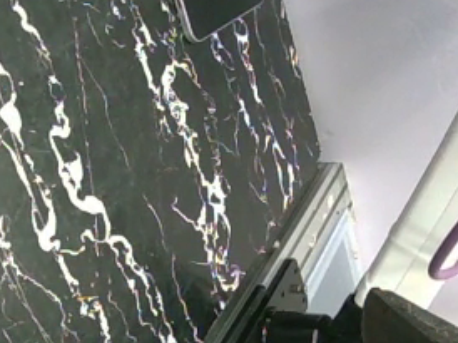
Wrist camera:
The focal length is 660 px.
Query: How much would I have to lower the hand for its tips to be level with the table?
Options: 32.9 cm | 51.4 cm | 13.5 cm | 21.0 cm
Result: 21.0 cm
